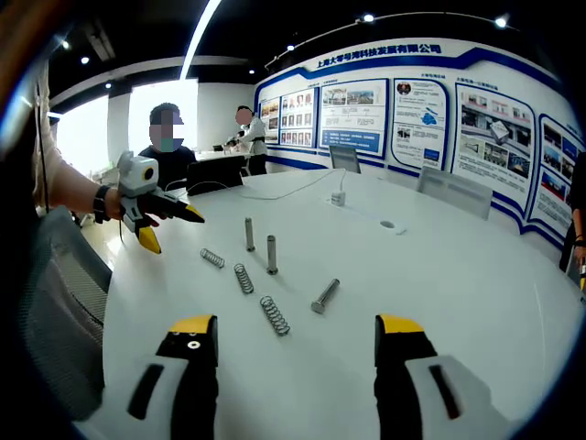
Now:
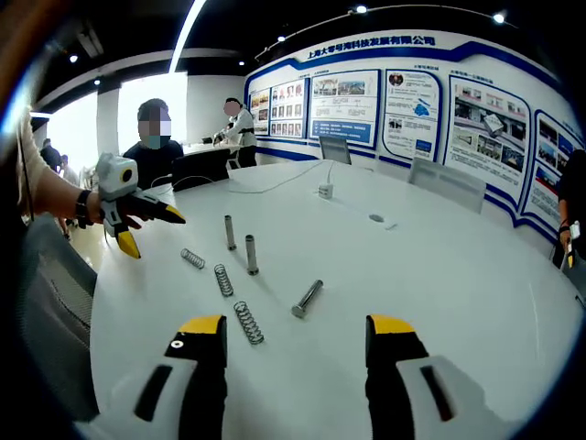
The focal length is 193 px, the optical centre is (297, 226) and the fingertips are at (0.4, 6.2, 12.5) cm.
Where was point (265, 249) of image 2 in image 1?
[282, 252]
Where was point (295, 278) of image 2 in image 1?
[312, 278]
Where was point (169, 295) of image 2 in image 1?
[190, 291]
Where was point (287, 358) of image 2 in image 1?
[308, 351]
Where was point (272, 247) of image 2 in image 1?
[289, 249]
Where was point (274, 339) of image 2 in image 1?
[296, 333]
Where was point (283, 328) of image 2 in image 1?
[303, 323]
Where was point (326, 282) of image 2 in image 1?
[341, 281]
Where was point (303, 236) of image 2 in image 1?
[318, 239]
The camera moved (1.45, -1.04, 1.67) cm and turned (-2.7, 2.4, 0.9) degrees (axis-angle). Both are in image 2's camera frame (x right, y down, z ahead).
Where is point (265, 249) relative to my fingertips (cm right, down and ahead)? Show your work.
Same point in image 1: (282, 252)
Lens distortion: small
Corrected for the turn = (282, 252) rotated by (2.7, -2.4, -0.9) degrees = (274, 243)
Parallax in x = 274 - 265 = 9 px, too small to triangulate
Depth by eye ≈ 31.4 cm
Right of the camera = (x - centre x) · depth / focal length = (265 - 297) · 31.4 / 193 = -5.2 cm
Down from the camera = (y - centre y) · depth / focal length = (249 - 226) · 31.4 / 193 = 3.7 cm
From the fingertips = (right, down, depth) - fingertips = (-5.2, 3.7, 31.4) - (0.4, 6.2, 12.5) = (-5.6, -2.5, 18.9) cm
Would the fingertips close on that exact spot? no
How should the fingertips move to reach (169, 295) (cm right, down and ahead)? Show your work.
Same point in image 1: (190, 291)
Lens distortion: too large to triangulate
Depth by eye ≈ 20.4 cm
Right of the camera ≈ -16.9 cm
Down from the camera ≈ 9.1 cm
From the fingertips = (right, down, depth) - fingertips = (-16.9, 9.1, 20.4) - (0.4, 6.2, 12.5) = (-17.3, 2.9, 7.9) cm
Would the fingertips close on that exact spot? no
